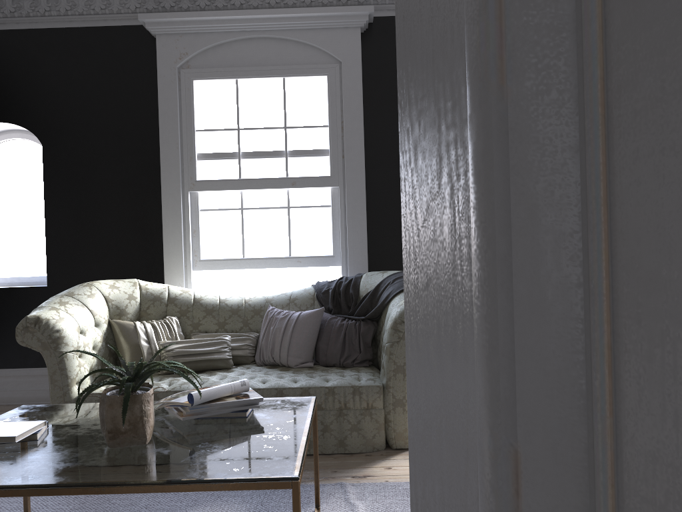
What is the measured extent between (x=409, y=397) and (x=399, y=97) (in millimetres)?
143

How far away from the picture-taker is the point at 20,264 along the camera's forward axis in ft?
19.1

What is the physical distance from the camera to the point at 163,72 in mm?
5310

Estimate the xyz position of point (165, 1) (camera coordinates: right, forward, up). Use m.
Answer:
(-1.60, 5.38, 2.42)

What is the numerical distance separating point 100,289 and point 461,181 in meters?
4.67

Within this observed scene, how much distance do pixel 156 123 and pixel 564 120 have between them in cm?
571

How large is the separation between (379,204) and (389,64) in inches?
50.8

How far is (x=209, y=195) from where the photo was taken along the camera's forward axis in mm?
5429

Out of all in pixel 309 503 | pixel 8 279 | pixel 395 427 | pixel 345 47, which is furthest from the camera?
pixel 8 279

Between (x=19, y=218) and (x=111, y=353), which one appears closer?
(x=111, y=353)

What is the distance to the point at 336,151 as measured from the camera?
5.33m

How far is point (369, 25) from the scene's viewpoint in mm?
5432

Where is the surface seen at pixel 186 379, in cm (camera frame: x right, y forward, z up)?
(-56, 216, -41)

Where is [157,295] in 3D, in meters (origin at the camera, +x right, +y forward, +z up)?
(-1.48, 4.76, -0.22)

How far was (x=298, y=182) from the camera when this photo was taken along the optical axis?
17.5 feet

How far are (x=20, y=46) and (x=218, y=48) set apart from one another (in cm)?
186

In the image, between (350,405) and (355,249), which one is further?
(355,249)

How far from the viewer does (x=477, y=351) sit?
202 millimetres

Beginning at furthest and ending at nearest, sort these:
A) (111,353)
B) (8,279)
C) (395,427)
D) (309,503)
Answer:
(8,279) → (111,353) → (395,427) → (309,503)

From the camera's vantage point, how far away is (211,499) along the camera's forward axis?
3067mm

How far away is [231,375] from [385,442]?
117cm

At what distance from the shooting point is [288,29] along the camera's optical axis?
529 centimetres
